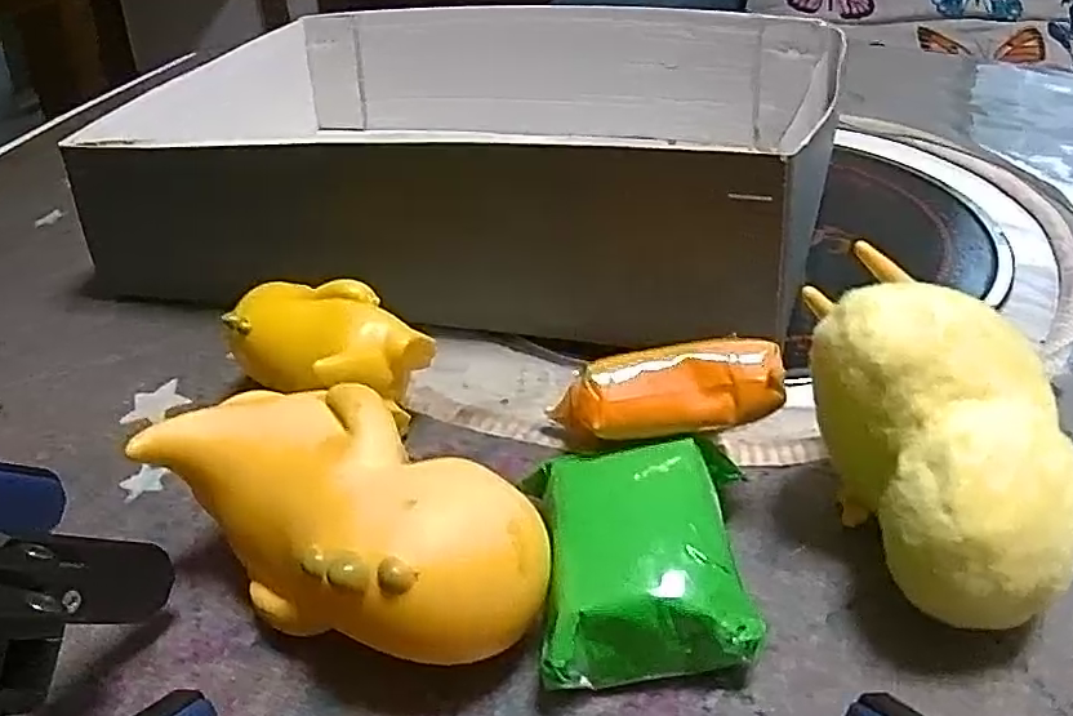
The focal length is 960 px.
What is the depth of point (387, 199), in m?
0.29
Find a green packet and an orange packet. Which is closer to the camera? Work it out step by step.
Green packet: pixel (648, 591), depth: about 18.2 cm
Orange packet: pixel (720, 382), depth: about 20.8 cm
Comparison: 18.2 < 20.8
Answer: green packet
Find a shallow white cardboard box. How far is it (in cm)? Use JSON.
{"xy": [547, 172], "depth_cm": 27.1}
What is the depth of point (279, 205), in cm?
31.0
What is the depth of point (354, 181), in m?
0.29
